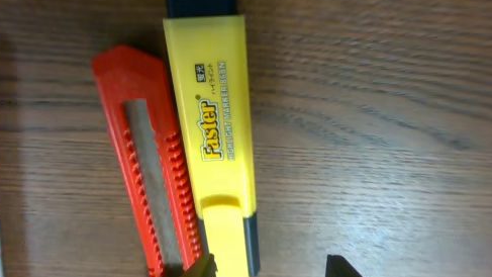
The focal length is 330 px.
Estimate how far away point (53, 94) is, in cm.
12.2
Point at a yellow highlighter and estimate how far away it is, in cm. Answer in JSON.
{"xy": [205, 23], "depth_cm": 10.1}
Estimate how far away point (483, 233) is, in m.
0.155
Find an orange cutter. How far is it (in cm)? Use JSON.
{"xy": [128, 71], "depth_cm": 11.1}
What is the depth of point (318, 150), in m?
0.135
